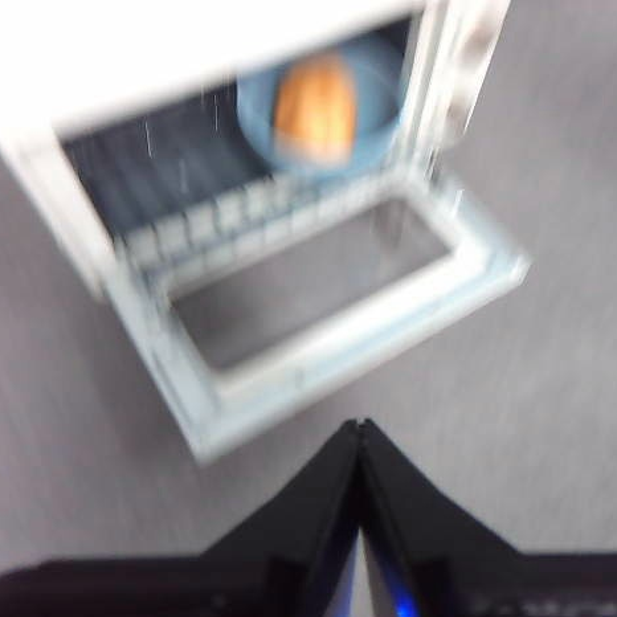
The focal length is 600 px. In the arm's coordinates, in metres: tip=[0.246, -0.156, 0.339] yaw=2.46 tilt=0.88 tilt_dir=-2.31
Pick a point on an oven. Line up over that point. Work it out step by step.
Oven: pixel (191, 78)
Going straight down, the gripper lands at: (328, 604)
Gap right in the image ~ -0.086 m
Gap up in the image ~ 0.246 m
Image right, in the arm's axes = (cos(yaw), sin(yaw)) = (cos(2.46), sin(2.46)) = (-0.777, 0.630)
Image up, in the arm's axes = (-sin(yaw), cos(yaw)) = (-0.630, -0.777)
Move = gap right * image right + gap up * image up = -0.086 * (-0.777, 0.630) + 0.246 * (-0.630, -0.777) = (-0.088, -0.245) m
Target = tip + move = (0.246, -0.156) + (-0.088, -0.245) = (0.158, -0.401) m
Length of the move = sqrt((-0.088)**2 + (-0.245)**2) = 0.260 m
Lined up already (within 0.02 m)? 0.260 >= 0.02, so no
